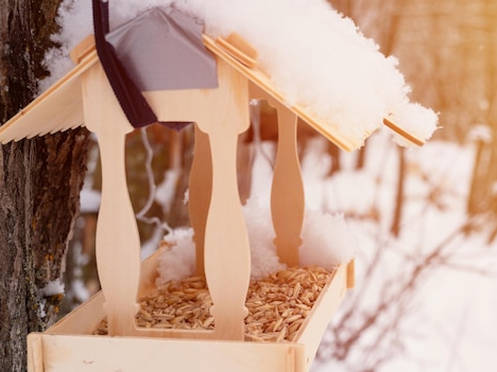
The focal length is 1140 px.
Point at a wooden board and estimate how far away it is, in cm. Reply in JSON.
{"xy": [181, 353], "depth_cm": 77.9}
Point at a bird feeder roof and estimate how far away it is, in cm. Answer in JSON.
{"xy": [168, 71], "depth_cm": 76.9}
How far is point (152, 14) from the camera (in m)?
0.764
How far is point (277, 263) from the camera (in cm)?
102.0
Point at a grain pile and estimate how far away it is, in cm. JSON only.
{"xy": [261, 304], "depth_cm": 91.0}
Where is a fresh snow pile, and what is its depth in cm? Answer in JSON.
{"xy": [261, 247], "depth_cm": 103.4}
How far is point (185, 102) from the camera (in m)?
0.772
